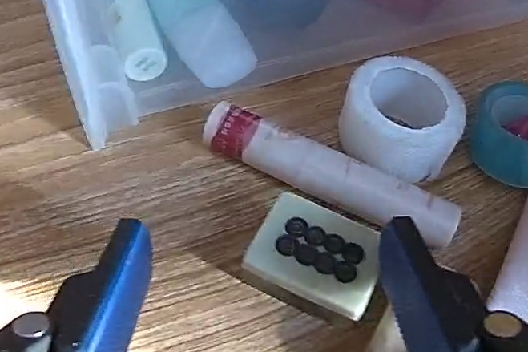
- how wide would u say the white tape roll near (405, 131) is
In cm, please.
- 3.8 cm.
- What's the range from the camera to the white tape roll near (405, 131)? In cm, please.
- 14.0 cm.
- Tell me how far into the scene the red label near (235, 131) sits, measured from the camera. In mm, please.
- 150 mm.
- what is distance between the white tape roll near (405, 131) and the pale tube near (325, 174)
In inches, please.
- 1.1 in.
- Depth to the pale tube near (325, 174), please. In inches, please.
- 5.6 in.
